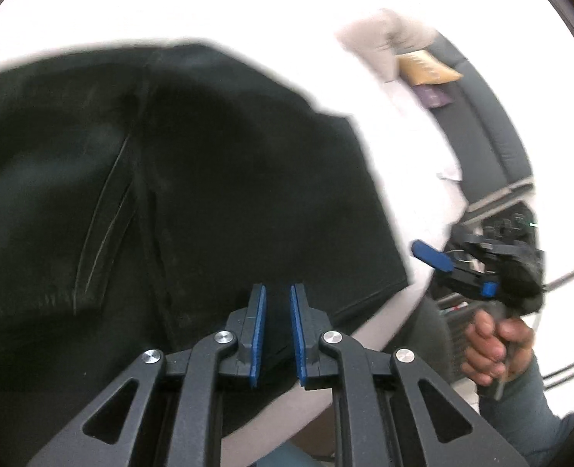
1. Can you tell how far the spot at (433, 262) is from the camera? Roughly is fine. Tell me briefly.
Around 23 centimeters.
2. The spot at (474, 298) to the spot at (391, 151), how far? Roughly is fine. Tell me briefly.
Straight line: 38 centimeters.
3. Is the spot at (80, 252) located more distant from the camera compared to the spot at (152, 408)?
yes
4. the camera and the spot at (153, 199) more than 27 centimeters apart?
no
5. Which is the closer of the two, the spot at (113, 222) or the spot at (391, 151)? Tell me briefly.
The spot at (113, 222) is nearer the lens.
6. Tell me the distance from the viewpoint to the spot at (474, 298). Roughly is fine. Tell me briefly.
Maybe 18 centimeters.
